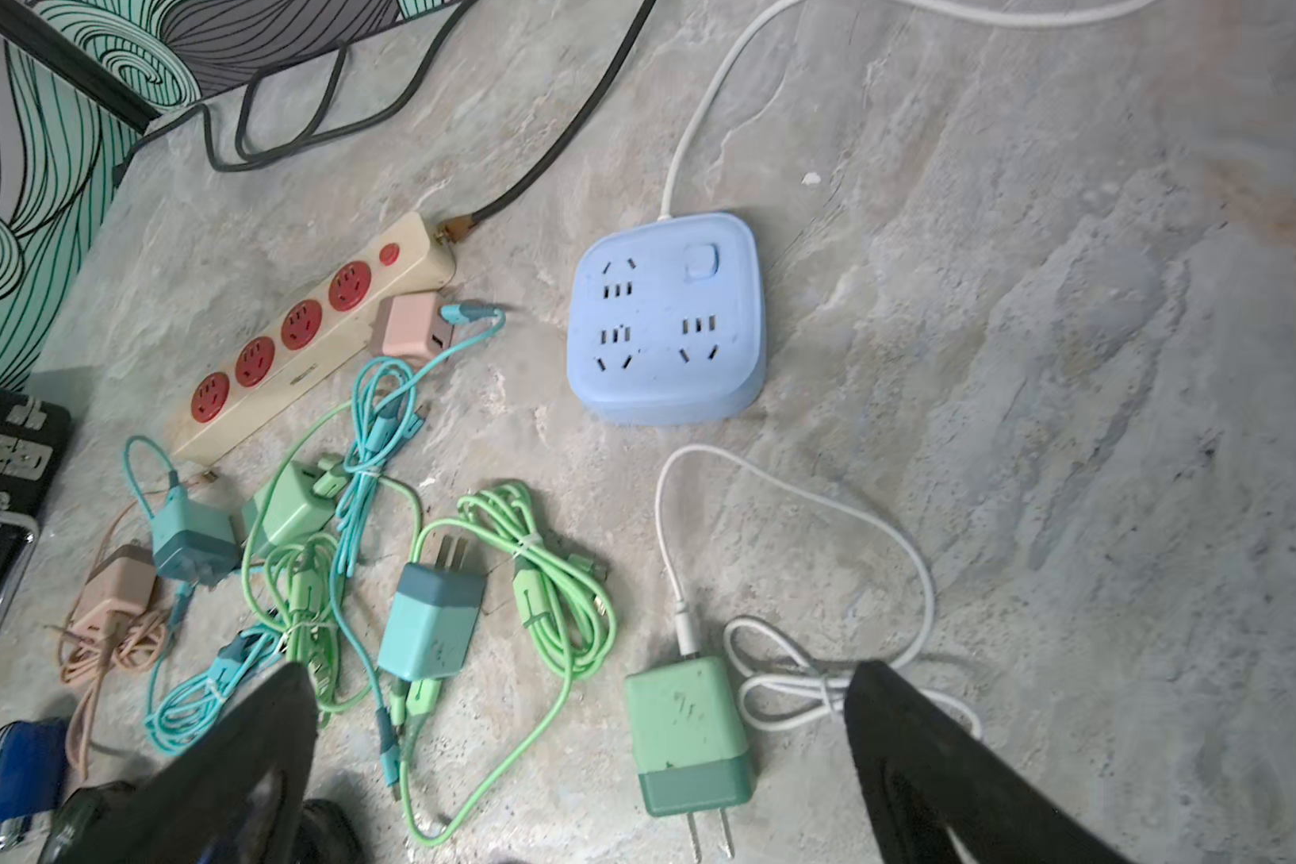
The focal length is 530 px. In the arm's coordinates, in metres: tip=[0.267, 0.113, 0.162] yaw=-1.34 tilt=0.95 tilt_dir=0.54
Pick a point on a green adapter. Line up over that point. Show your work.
Green adapter: at (689, 733)
Going straight down, the gripper lands at: (708, 668)
Gap right in the picture ≈ -0.008 m
Gap up in the picture ≈ -0.021 m
Picture right, in the arm's axes = (cos(yaw), sin(yaw)) = (cos(-1.34), sin(-1.34)) = (0.229, -0.973)
Picture up, in the arm's axes = (-sin(yaw), cos(yaw)) = (0.973, 0.229)
Move = gap right * picture right + gap up * picture up = -0.008 * (0.229, -0.973) + (-0.021) * (0.973, 0.229) = (-0.022, 0.003) m
New position = tip + move = (0.267, 0.113) + (-0.022, 0.003) = (0.245, 0.116) m
Distance to move = sqrt((-0.022)^2 + 0.003^2) = 0.022 m
Lined up already (within 0.02 m)? 0.022 >= 0.02, so no
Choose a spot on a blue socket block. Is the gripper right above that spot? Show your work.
Blue socket block: at (669, 312)
Going straight down, the gripper lands at: (708, 668)
Gap right in the picture ≈ -0.002 m
Gap up in the picture ≈ 0.149 m
Picture right, in the arm's axes = (cos(yaw), sin(yaw)) = (cos(-1.34), sin(-1.34)) = (0.229, -0.973)
Picture up, in the arm's axes = (-sin(yaw), cos(yaw)) = (0.973, 0.229)
Move = gap right * picture right + gap up * picture up = -0.002 * (0.229, -0.973) + 0.149 * (0.973, 0.229) = (0.145, 0.036) m
New position = tip + move = (0.267, 0.113) + (0.145, 0.036) = (0.412, 0.149) m
Distance to move = sqrt(0.145^2 + 0.036^2) = 0.149 m
Lined up (within 0.02 m)? 0.149 >= 0.02, so no
